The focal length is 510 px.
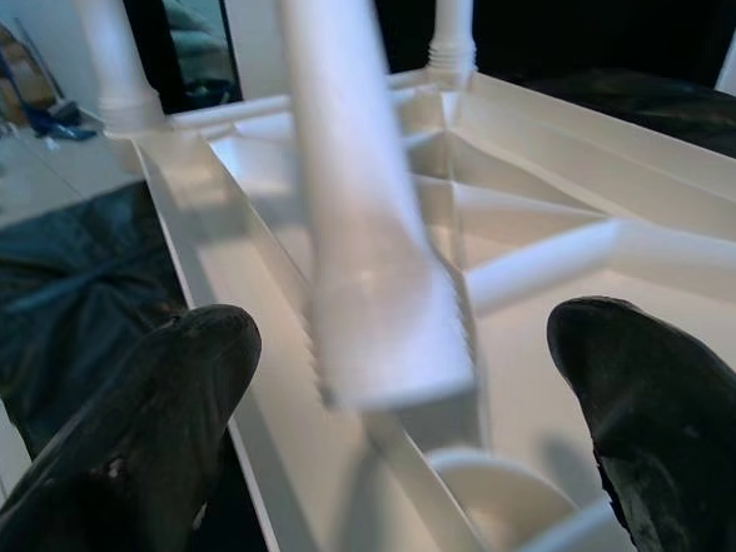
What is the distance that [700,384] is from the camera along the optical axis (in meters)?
0.066

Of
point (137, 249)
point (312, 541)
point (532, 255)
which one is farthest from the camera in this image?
point (137, 249)

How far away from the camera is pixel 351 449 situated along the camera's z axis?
0.580ft

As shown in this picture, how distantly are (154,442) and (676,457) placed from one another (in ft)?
0.222

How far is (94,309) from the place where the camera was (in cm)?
27.6

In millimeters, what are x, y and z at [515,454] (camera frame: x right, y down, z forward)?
(49, 60, 171)

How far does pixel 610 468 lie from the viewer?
82mm

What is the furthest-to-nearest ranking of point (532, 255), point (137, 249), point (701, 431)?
point (137, 249)
point (532, 255)
point (701, 431)

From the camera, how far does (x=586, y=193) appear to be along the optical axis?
335mm

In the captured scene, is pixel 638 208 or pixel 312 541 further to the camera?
pixel 638 208

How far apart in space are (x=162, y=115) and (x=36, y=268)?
0.152 m

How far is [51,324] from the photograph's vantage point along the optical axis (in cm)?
26.9

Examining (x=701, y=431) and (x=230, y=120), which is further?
(x=230, y=120)

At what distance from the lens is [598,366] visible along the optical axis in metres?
0.086

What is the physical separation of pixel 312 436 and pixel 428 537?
5.3 cm

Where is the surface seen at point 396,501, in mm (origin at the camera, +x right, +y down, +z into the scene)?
(9, 72, 162)

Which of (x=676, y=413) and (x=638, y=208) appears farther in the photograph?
(x=638, y=208)

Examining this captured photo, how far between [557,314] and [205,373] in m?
0.068

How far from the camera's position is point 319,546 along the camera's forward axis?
15.0 centimetres

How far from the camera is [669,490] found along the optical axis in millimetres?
68

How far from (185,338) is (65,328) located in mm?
230

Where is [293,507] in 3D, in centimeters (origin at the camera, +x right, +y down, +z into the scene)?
(-2.4, 7.3, 16.0)

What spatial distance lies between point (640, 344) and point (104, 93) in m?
0.409
